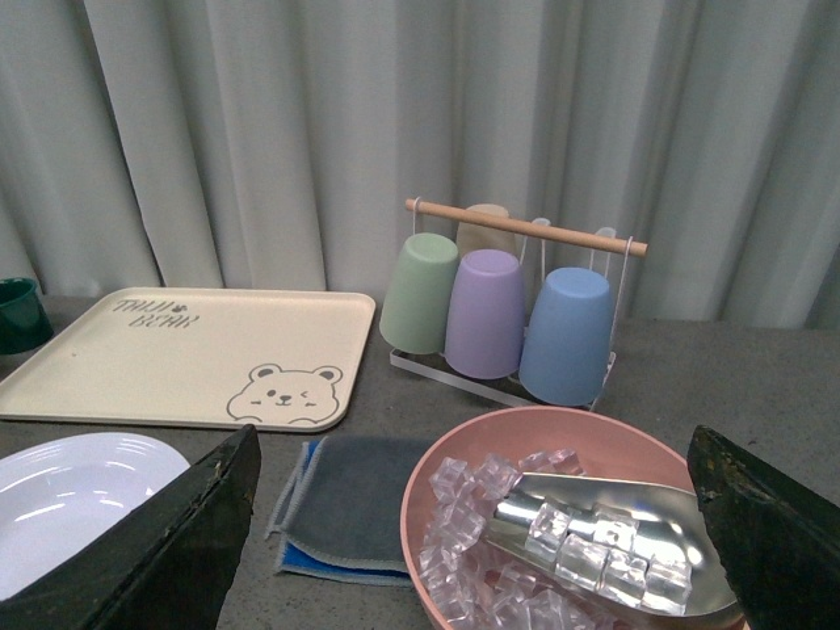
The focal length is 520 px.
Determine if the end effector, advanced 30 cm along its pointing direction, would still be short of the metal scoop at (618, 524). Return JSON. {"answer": false}
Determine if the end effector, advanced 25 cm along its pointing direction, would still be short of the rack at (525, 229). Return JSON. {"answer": true}
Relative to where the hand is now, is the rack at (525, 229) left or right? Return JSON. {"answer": "right"}
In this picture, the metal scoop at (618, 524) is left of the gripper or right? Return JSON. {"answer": "right"}
